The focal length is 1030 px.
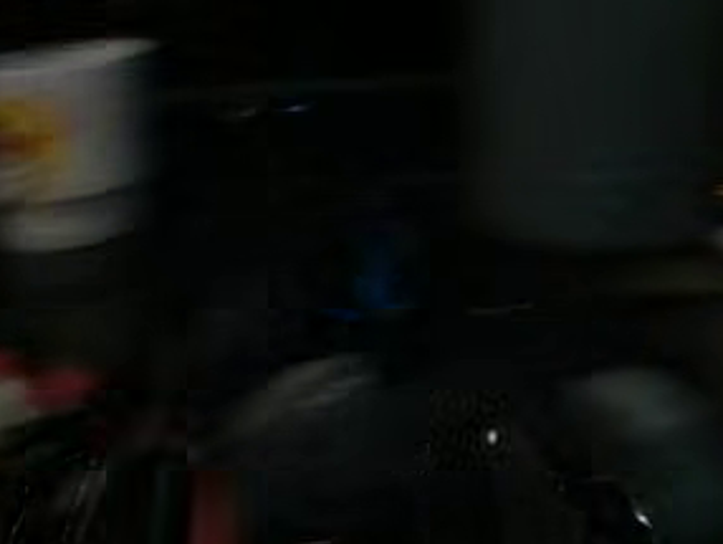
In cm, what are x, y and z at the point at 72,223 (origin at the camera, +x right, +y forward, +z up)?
(-12.8, 44.2, 2.1)

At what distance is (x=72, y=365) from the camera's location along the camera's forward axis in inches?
12.82

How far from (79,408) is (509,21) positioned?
0.241 m

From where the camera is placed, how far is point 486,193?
0.443m

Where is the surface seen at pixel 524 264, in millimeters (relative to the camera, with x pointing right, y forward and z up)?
(66, 427, 3)

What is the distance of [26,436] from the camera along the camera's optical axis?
9.58 inches

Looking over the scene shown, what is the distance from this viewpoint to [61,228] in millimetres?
443

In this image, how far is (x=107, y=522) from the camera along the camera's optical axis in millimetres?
90

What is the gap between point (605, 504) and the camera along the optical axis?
9.3 cm

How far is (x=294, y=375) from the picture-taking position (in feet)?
0.889

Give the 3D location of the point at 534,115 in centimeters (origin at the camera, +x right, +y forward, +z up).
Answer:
(6.8, 41.2, 6.2)

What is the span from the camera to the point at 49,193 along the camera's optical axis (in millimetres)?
435

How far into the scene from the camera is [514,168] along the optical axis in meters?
0.426
